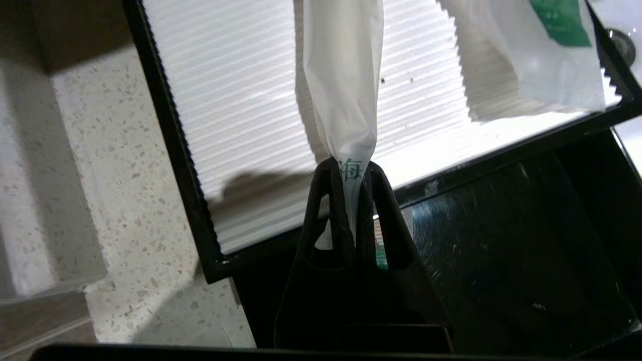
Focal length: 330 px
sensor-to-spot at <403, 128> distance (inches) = 5.9
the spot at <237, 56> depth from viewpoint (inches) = 6.3
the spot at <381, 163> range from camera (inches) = 5.8
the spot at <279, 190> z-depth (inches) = 5.8
